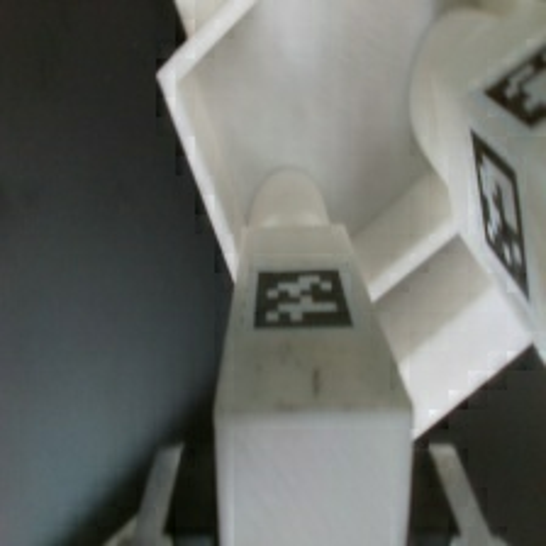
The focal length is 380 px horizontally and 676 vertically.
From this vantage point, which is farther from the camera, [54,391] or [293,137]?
[54,391]

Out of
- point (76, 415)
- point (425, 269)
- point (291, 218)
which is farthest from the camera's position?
point (76, 415)

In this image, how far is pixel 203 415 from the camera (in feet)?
0.582

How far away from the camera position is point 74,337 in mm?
166

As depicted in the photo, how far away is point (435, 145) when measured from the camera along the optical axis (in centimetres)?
12.8

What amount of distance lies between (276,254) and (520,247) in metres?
0.056

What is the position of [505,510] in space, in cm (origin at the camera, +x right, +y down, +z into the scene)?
(11.7, 7.0, 19.8)

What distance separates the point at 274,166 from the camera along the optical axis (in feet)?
0.484

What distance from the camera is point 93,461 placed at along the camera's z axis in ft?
0.595

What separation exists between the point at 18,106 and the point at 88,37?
0.104 feet

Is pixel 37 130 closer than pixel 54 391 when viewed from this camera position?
Yes

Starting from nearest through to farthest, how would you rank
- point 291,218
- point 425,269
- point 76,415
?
1. point 291,218
2. point 425,269
3. point 76,415

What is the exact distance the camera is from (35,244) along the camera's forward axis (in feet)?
0.510

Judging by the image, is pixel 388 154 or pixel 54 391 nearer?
pixel 388 154

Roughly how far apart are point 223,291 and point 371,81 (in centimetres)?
7.6

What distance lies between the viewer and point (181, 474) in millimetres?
85

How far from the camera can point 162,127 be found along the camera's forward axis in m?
0.146

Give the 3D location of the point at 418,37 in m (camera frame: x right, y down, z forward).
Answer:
(0.050, -0.046, 0.138)

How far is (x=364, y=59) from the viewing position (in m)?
0.139

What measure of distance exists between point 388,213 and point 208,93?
0.073m

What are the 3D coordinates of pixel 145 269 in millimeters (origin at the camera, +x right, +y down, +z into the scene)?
(-55, 0, 159)

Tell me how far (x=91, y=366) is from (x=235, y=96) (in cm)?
9.3

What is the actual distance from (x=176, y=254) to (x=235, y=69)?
5.0cm
